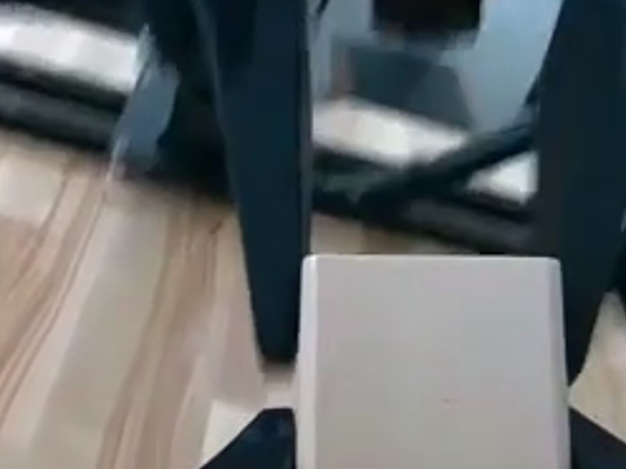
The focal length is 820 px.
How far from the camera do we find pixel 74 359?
47.5cm

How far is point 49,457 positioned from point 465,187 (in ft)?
1.376

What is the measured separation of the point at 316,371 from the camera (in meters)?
0.090

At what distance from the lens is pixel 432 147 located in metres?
0.765

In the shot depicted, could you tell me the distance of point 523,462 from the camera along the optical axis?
87 millimetres

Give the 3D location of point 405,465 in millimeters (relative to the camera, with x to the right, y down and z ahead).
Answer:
(10, 25, 87)

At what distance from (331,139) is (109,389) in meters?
0.332

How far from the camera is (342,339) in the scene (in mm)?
91

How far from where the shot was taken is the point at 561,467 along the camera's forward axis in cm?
8.5

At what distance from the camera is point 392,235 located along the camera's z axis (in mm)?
652

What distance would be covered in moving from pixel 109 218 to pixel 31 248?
0.062 metres

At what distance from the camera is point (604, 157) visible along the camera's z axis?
123mm

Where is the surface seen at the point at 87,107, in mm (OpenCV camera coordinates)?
(-173, -97, 648)

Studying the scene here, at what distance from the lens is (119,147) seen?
608 mm

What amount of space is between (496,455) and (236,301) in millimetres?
465

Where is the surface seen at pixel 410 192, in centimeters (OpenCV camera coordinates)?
(7.7, -3.2, 64.6)
